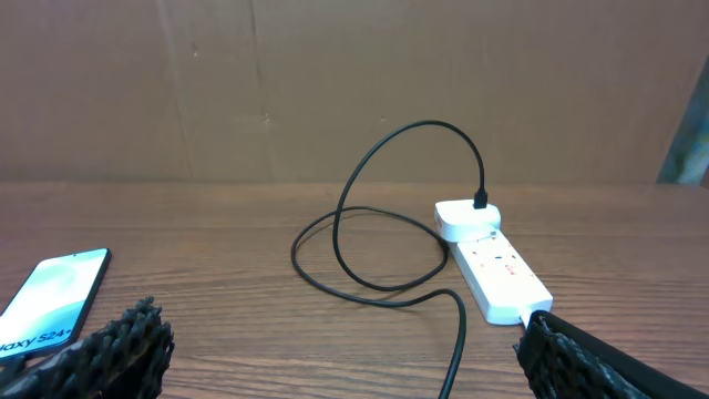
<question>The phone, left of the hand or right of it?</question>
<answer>Left.</answer>
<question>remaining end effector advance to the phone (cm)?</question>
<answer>18.9 centimetres.</answer>
